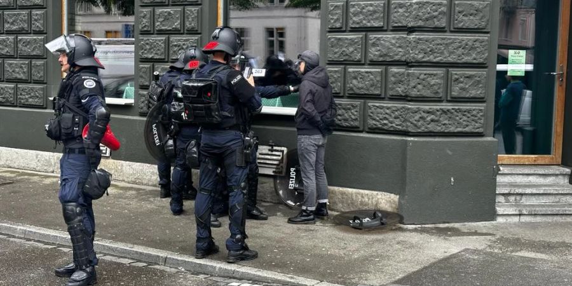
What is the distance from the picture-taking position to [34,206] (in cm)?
943

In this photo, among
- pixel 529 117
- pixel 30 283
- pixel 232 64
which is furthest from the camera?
pixel 529 117

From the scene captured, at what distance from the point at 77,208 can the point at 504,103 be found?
17.9ft

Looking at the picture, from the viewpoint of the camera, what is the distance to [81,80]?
6543mm

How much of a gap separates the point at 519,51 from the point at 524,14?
17.7 inches

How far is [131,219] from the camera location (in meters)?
8.79

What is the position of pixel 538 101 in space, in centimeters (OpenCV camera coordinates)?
(310, -51, 957)

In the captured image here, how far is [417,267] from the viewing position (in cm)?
688

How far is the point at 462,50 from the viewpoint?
8.52 metres

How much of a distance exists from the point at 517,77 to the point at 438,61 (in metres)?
1.55

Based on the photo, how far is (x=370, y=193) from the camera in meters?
8.88

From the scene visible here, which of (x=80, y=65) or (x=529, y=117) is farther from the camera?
(x=529, y=117)

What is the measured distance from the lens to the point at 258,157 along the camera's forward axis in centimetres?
958

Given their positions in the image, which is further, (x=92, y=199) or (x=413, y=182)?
(x=413, y=182)

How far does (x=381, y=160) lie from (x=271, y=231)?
1.52m

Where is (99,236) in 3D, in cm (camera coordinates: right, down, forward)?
(-191, 96, 799)

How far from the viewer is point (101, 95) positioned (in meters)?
6.60

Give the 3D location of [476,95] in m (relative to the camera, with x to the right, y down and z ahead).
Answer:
(2.10, -0.52, 8.60)

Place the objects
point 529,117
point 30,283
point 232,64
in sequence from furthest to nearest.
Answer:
1. point 529,117
2. point 232,64
3. point 30,283

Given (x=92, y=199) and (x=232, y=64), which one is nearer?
(x=92, y=199)

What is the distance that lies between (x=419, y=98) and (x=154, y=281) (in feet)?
11.7

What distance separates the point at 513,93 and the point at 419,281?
3894mm

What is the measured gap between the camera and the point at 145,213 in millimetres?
9086
